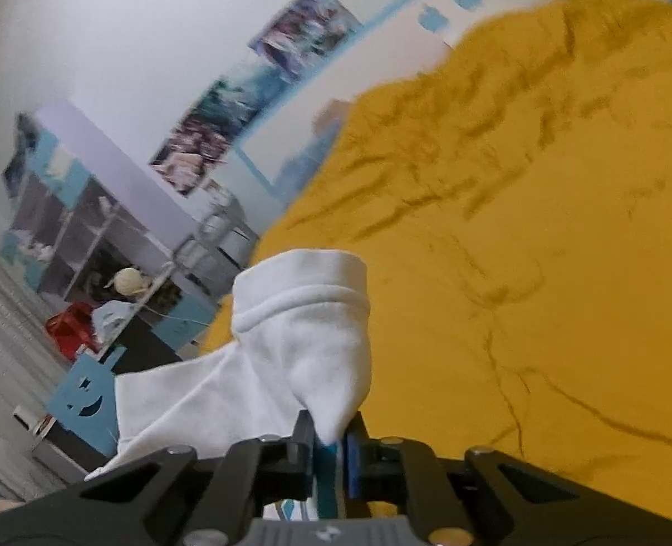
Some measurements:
Which one is more distant from the lens: point (260, 40) or point (13, 231)?
A. point (13, 231)
B. point (260, 40)
A
Along the viewing direction, how far away is point (152, 314)?
A. 6.80 meters
B. 1.09 meters
C. 2.01 meters
D. 3.69 meters
C
Which is the closer of the two, point (143, 19) or point (609, 80)?
A. point (609, 80)
B. point (143, 19)
A
